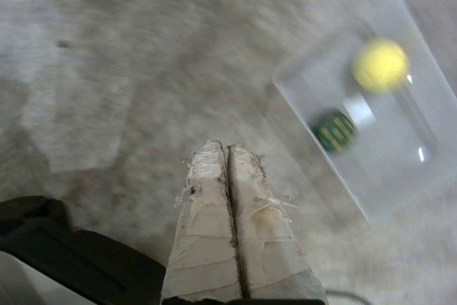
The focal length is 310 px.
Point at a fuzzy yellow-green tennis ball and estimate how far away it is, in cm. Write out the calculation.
Pixel: (380, 68)
Opposite edges: (363, 48), (398, 84)
Size in the image = √((398 − 363)² + (84 − 48)²) = 50 px
Physical size ≈ 6.8 cm
Depth = focal length × physical size ÷ size in the image = 310 × 6.8 ÷ 50 = 42.2 cm
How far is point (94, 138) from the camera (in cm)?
51.7
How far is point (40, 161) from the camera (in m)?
0.534
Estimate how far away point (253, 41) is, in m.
0.460
